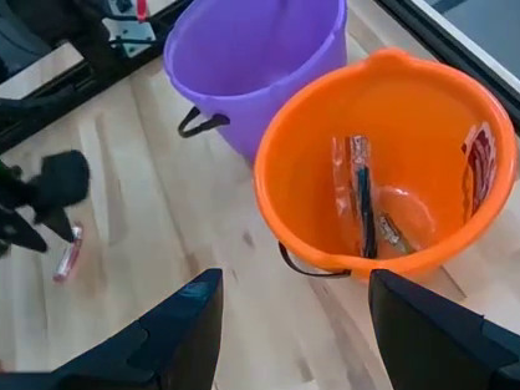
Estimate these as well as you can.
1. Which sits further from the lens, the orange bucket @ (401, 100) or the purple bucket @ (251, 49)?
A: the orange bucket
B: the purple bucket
B
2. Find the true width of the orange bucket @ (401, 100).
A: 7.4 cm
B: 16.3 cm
B
